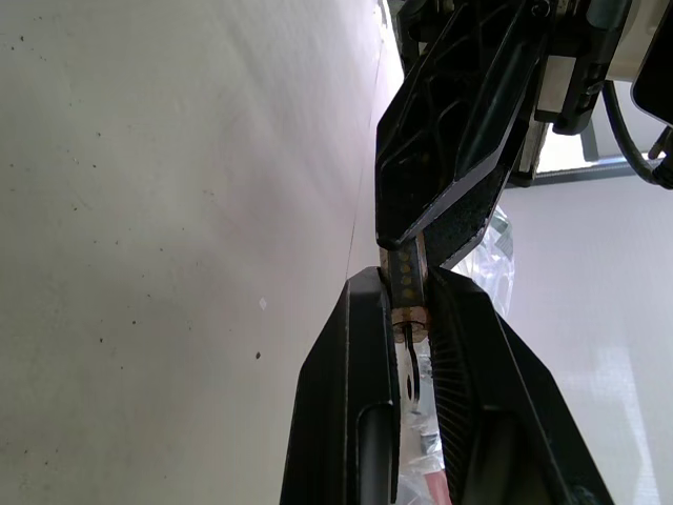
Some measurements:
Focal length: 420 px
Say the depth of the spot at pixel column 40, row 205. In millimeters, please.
112 mm
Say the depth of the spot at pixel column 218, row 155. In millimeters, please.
197 mm
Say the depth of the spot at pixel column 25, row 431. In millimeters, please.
103 mm
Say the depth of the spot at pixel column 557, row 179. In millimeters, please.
759 mm
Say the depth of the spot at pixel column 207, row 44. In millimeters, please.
197 mm
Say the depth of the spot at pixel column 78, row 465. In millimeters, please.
115 mm
